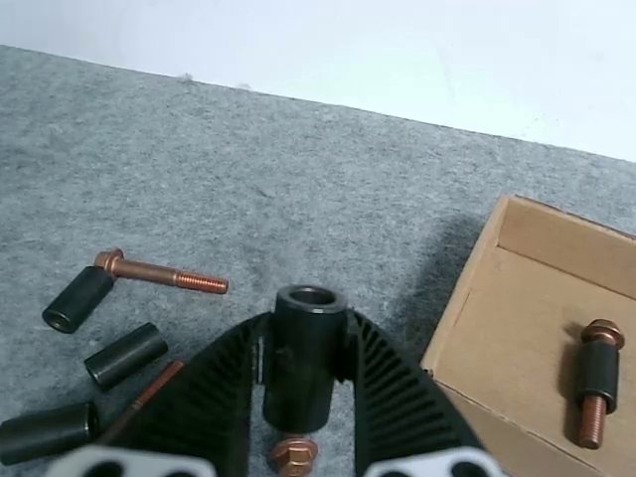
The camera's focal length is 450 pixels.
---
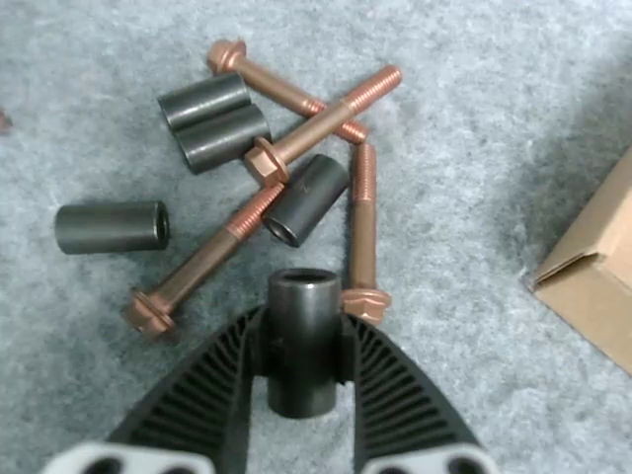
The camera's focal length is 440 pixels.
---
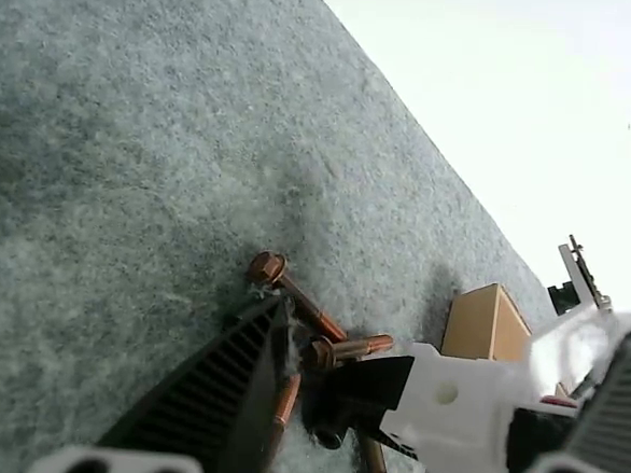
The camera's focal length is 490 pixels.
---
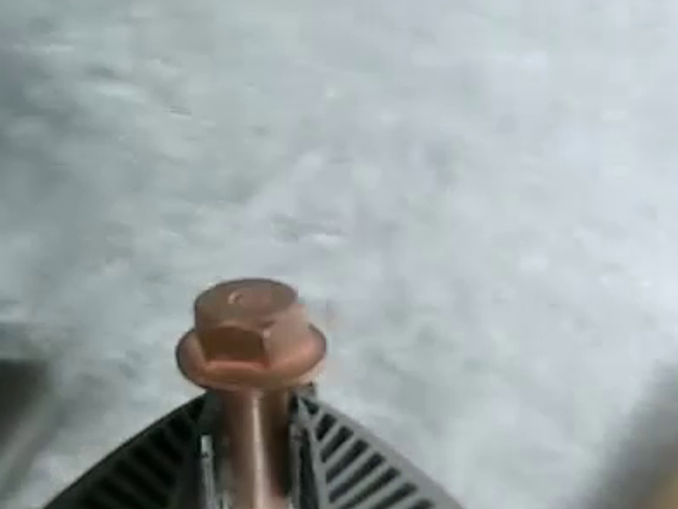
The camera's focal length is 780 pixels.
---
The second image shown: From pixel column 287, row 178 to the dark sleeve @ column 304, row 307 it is 6.7 centimeters.
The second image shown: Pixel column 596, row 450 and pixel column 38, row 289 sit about 20.1 centimeters from each other.
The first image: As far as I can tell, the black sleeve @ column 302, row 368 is 12.0 centimeters from the camera.
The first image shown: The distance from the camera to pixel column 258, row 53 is 44.3 centimeters.
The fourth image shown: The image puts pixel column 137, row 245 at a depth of 18.0 centimeters.
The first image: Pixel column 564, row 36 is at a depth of 38.2 centimeters.
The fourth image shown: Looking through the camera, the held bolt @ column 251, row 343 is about 10.7 centimeters away.
